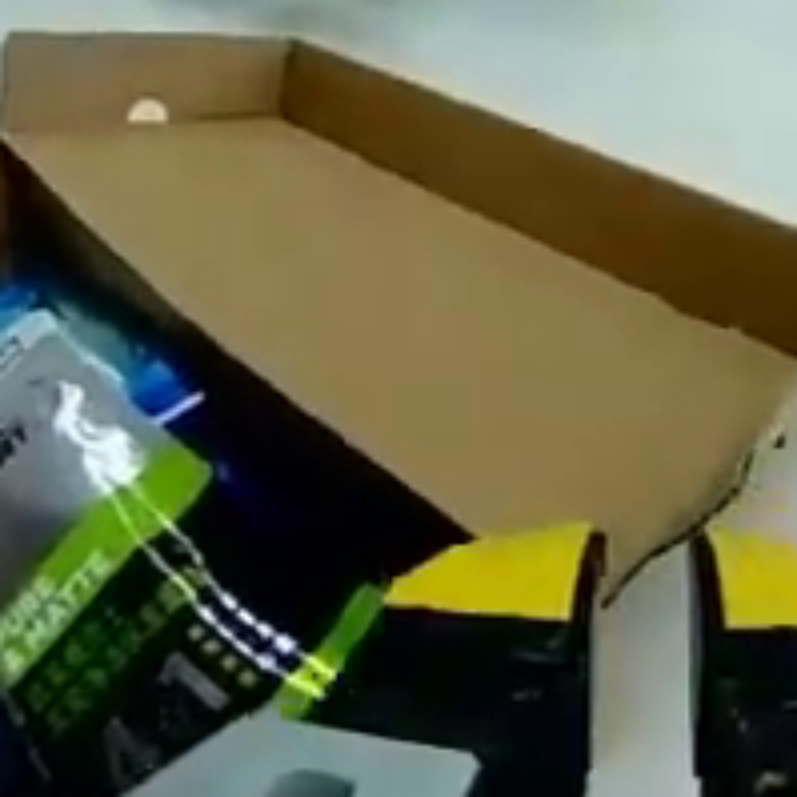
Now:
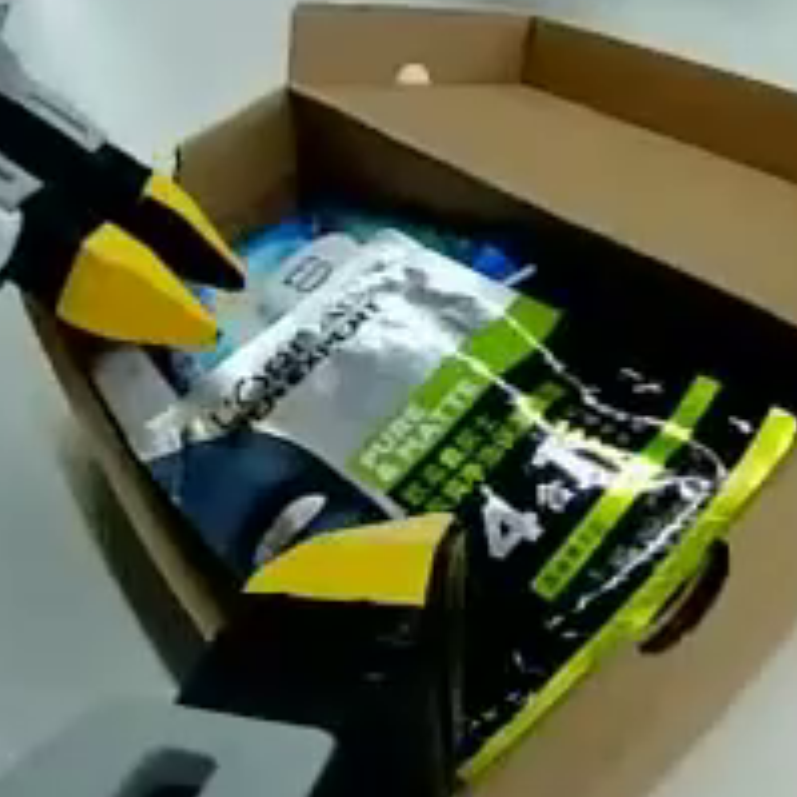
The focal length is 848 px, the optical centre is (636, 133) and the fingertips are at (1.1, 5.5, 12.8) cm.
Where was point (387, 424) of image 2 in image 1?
[16, 598]
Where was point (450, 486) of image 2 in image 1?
[72, 693]
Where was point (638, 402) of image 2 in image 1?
[283, 615]
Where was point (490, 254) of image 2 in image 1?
[159, 373]
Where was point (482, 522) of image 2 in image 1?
[104, 747]
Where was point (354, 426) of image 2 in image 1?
out of view
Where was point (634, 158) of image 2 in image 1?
[376, 232]
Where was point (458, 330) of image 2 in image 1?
[101, 481]
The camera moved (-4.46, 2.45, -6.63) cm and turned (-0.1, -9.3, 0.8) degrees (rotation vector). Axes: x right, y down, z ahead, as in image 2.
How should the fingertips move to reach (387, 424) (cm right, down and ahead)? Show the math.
Match in image 1: (16, 598)
Lens distortion: too large to triangulate
Depth ≈ 21.3 cm
Right of the camera ≈ -6.7 cm
Down from the camera ≈ 7.9 cm
From the fingertips = (right, down, depth) - fingertips = (-6.7, 7.9, 21.3) - (1.1, 5.5, 12.8) = (-7.8, 2.4, 8.5) cm
Between the fingers? no
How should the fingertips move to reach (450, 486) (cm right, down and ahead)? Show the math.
Match in image 1: (72, 693)
Lens distortion: too large to triangulate
Depth ≈ 19.4 cm
Right of the camera ≈ -4.6 cm
Down from the camera ≈ 8.8 cm
From the fingertips = (right, down, depth) - fingertips = (-4.6, 8.8, 19.4) - (1.1, 5.5, 12.8) = (-5.7, 3.3, 6.6) cm
Between the fingers? no
